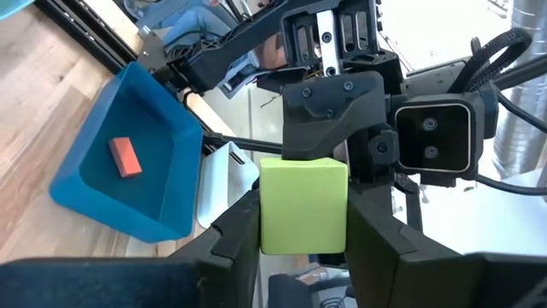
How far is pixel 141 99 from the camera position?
19.85 inches

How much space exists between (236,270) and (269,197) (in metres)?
0.033

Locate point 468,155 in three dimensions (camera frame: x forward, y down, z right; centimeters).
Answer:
(19.0, -0.1, 13.4)

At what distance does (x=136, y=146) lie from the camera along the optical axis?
0.471 m

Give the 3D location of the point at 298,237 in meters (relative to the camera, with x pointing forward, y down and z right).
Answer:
(0.093, 0.027, 0.008)

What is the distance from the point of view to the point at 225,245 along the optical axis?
0.064 m

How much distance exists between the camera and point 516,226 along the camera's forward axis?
8.256 ft

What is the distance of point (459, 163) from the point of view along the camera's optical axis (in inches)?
7.66

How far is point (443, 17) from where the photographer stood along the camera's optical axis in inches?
120.49

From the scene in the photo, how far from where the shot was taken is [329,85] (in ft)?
0.576

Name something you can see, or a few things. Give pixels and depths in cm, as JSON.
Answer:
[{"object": "orange block", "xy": [125, 157], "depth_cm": 42.1}, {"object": "blue bin", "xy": [81, 185], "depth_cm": 29.7}, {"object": "yellow-green cube", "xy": [302, 205], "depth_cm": 9.4}]

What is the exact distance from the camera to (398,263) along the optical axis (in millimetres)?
59

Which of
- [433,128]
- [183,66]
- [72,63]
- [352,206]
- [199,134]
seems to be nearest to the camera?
[352,206]

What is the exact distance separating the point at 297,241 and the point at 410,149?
0.151m

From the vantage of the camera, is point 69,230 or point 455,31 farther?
point 455,31

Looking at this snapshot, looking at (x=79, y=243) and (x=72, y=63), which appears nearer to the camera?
(x=79, y=243)

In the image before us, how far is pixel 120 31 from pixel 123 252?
0.430 metres

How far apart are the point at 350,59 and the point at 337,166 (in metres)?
0.121
